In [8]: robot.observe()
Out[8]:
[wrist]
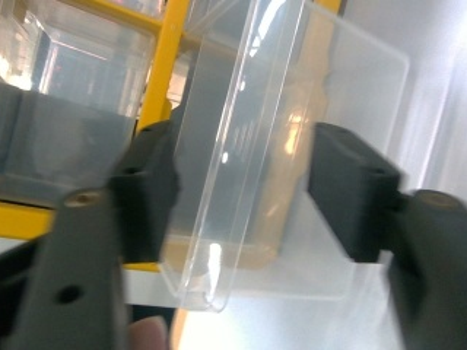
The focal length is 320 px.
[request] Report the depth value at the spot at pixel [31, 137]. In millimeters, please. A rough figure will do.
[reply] 228 millimeters
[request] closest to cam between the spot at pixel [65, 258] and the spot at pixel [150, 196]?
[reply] The spot at pixel [65, 258]
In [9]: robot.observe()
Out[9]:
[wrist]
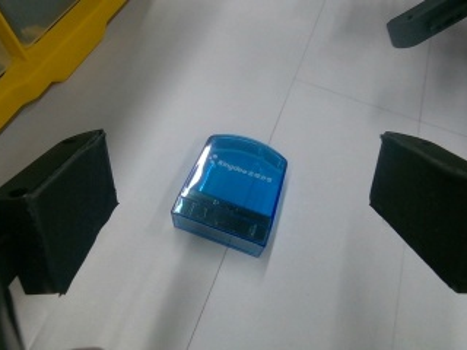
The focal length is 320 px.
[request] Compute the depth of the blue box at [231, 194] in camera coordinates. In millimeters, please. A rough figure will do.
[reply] 164 millimeters
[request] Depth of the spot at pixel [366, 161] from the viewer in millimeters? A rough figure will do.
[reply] 207 millimeters
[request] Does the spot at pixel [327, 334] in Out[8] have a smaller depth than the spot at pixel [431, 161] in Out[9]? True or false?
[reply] False
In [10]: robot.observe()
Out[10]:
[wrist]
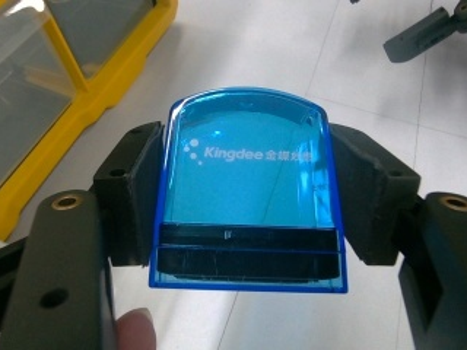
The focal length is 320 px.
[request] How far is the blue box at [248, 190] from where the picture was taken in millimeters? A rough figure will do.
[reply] 83 millimeters
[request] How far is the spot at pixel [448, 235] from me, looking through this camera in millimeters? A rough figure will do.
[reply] 63 millimeters
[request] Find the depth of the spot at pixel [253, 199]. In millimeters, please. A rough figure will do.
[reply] 82 millimeters
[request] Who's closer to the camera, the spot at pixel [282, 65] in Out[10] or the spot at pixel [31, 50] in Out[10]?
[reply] The spot at pixel [31, 50] in Out[10]
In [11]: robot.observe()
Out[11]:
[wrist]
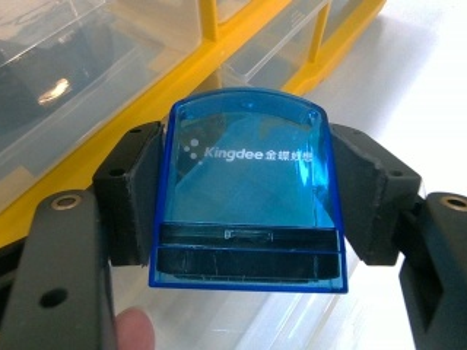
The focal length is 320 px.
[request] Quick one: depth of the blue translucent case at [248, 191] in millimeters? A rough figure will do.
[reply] 84 millimeters
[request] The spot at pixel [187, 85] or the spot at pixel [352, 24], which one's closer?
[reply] The spot at pixel [187, 85]
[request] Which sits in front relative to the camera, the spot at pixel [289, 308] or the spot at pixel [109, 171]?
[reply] The spot at pixel [109, 171]
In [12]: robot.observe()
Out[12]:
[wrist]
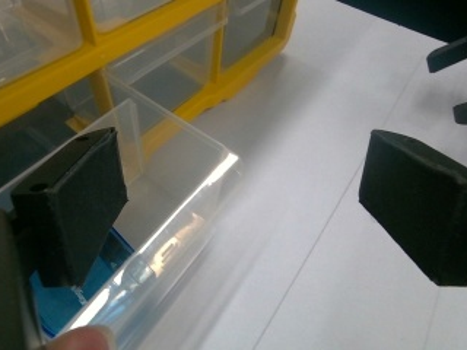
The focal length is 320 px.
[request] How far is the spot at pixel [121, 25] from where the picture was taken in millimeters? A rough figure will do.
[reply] 183 millimeters
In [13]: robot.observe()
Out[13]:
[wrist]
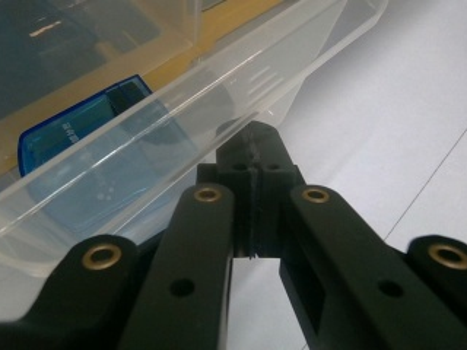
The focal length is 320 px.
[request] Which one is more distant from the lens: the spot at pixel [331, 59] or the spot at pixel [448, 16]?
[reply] The spot at pixel [448, 16]
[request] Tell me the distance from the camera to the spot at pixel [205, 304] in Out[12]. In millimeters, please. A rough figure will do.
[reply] 213 millimeters
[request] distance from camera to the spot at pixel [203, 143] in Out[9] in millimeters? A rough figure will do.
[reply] 202 millimeters
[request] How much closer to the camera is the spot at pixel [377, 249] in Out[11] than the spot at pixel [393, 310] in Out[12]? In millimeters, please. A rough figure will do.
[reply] 145 millimeters
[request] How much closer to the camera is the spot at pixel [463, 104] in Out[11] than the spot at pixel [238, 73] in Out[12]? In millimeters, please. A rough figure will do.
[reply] 52 millimeters
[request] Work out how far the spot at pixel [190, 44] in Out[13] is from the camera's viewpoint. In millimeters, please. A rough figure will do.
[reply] 189 millimeters
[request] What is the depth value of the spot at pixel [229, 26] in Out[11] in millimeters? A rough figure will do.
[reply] 143 millimeters
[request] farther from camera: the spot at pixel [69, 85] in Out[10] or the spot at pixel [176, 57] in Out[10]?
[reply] The spot at pixel [176, 57] in Out[10]
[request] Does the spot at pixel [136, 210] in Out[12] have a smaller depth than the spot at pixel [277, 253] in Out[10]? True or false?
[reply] False
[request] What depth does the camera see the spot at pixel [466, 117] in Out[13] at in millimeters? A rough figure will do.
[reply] 215 millimeters
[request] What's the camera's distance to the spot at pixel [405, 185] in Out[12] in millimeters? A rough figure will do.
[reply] 87 millimeters
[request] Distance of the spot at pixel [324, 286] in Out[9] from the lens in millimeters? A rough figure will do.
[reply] 167 millimeters
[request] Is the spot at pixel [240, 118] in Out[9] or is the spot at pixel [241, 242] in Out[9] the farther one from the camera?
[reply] The spot at pixel [240, 118] in Out[9]
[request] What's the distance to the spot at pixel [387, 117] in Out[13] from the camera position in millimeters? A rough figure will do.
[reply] 206 millimeters
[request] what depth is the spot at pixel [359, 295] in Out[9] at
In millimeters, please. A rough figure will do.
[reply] 167 millimeters
